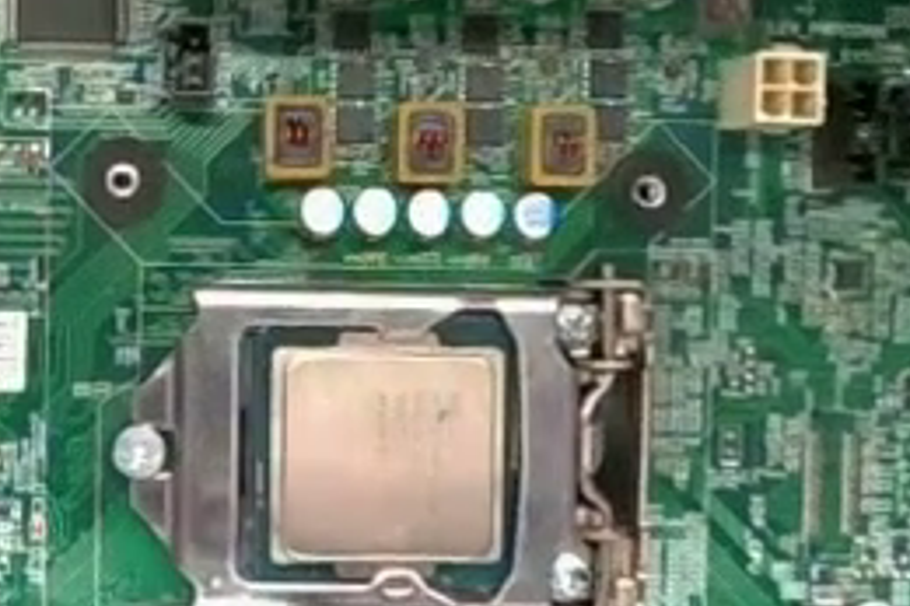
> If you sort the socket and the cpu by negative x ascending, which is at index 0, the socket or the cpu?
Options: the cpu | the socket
the cpu
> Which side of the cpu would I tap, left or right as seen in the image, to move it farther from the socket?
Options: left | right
left
